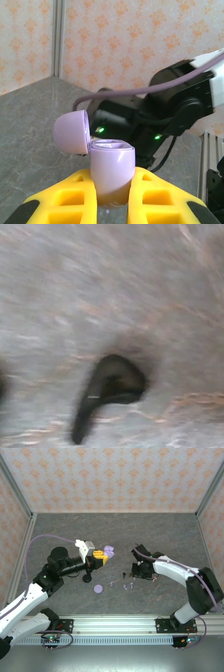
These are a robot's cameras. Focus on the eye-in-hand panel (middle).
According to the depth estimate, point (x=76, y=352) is 0.130 m from the camera.
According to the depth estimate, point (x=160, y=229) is 0.117 m from the camera.
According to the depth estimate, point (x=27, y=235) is 0.129 m from the camera.
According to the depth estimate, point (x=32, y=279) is 0.131 m from the camera.
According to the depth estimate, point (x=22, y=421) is 0.140 m from the camera.
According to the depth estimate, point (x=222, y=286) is 0.114 m from the camera.
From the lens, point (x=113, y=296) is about 0.124 m away.
